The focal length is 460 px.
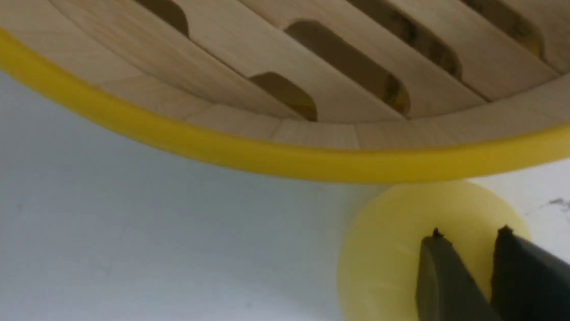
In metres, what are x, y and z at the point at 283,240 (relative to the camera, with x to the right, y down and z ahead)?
(0.000, 0.026, 0.154)

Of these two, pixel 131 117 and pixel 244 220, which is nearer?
pixel 131 117

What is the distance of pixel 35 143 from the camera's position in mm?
159

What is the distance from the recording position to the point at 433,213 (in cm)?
13.5

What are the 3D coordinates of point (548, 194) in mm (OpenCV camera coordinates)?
(79, 10, 140)

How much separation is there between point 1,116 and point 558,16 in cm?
16.7

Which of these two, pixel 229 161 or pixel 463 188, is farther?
pixel 463 188

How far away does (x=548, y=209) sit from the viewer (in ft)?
0.463

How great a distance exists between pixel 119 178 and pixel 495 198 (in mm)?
120

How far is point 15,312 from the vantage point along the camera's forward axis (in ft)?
0.572

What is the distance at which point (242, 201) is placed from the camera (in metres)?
0.153

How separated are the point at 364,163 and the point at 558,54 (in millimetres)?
58

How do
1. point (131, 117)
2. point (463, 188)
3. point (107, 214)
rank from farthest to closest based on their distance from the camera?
1. point (107, 214)
2. point (463, 188)
3. point (131, 117)

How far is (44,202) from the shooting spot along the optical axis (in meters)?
0.163

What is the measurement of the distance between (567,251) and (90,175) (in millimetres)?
155

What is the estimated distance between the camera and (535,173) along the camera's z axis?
0.139 meters

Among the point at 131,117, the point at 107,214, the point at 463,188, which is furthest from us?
the point at 107,214

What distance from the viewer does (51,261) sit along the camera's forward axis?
0.550ft

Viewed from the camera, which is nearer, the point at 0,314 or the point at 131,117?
the point at 131,117

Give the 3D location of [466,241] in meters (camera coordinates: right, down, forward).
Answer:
(0.050, 0.022, 0.129)

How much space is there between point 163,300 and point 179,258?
1.8 centimetres

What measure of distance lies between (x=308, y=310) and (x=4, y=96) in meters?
0.125

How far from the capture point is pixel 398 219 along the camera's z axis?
0.453 ft
